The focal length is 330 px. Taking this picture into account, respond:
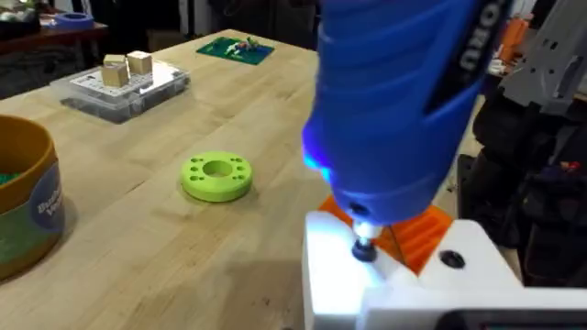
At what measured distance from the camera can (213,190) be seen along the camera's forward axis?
389mm

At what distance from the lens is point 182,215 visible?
376 millimetres

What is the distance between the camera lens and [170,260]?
0.325 m

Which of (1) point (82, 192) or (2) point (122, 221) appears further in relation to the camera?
(1) point (82, 192)

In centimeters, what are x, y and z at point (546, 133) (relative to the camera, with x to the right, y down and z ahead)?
(29.3, -4.0, 38.2)

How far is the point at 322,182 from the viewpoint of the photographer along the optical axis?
1.522ft

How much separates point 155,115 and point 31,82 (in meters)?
2.103

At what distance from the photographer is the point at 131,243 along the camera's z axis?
0.336 meters

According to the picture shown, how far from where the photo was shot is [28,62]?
7.542 feet

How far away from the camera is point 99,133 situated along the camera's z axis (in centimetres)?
48.7

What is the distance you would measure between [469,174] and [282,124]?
0.303 m

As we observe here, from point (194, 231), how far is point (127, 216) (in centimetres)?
7.6

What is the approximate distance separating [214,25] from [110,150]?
1.885 meters

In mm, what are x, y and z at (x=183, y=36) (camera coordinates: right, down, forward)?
(-634, -785, 1981)

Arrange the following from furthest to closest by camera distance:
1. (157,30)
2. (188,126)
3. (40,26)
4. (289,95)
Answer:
(157,30), (40,26), (289,95), (188,126)

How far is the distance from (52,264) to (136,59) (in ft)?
1.288

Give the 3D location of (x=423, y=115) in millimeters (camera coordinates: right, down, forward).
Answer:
(38, -15, 96)

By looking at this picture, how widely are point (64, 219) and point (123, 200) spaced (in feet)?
0.204

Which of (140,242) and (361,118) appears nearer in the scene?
(361,118)

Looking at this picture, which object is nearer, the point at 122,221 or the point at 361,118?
the point at 361,118

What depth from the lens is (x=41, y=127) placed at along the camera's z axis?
1.000 ft

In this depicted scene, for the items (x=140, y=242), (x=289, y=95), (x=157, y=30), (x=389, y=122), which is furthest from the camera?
(x=157, y=30)

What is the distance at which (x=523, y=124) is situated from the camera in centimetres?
38.1
